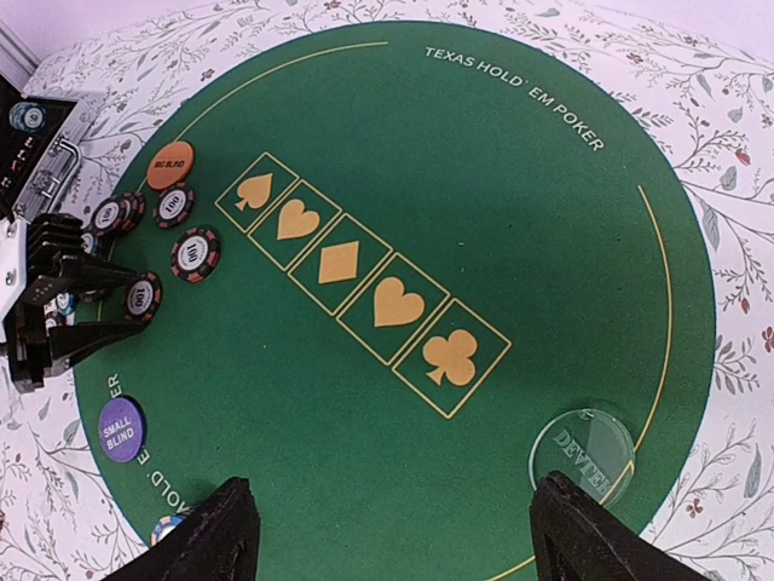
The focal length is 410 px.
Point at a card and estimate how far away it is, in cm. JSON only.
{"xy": [457, 351], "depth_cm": 22.7}
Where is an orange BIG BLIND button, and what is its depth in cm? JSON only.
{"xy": [173, 162], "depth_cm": 30.5}
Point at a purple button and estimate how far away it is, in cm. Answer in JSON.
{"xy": [122, 424], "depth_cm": 23.8}
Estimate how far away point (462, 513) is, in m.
0.198
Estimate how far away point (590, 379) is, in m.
0.209
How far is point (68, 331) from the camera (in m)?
0.199
